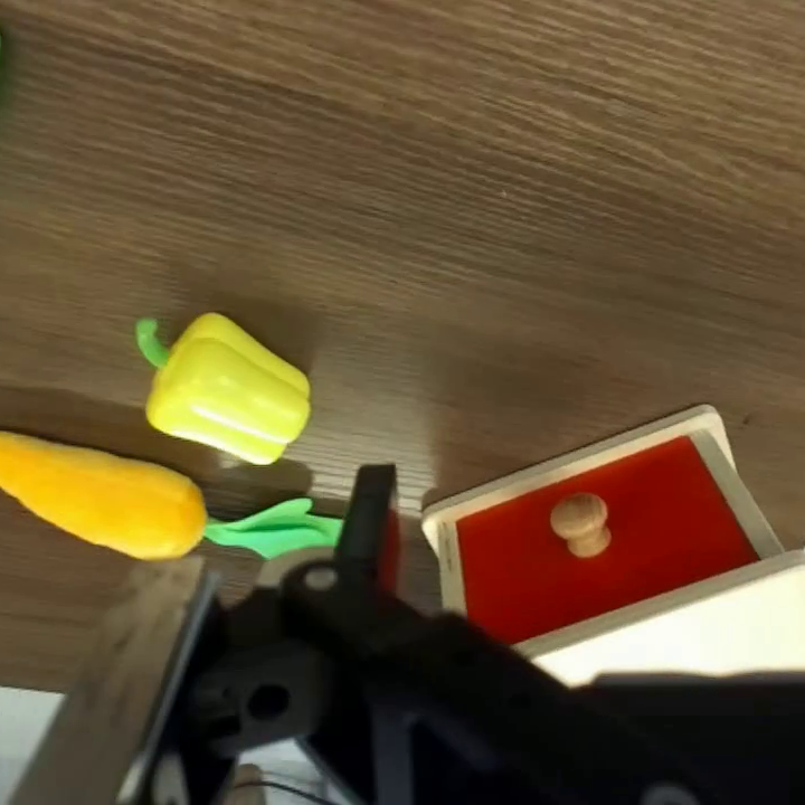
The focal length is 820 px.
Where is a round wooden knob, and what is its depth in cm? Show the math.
Pixel: (577, 515)
Endpoints: (576, 494), (583, 556)
Apparent size = sqrt((583 - 576)^2 + (556 - 494)^2) = 62 px
Real size: about 2.5 cm
Depth = focal length * real size / apparent size = 820 * 2.5 / 62 = 33.1 cm
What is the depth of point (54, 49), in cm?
28.2
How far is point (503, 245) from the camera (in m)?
0.33
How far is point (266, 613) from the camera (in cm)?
11.3
